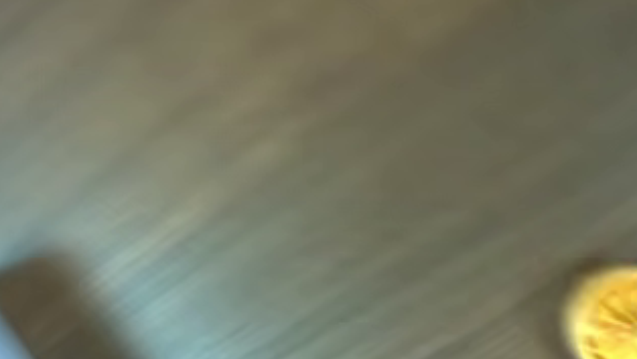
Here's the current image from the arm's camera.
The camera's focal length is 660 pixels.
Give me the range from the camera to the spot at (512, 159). Depth: 12.2in.
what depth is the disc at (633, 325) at That's 10.9in.
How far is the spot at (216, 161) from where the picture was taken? It's 13.7in away.
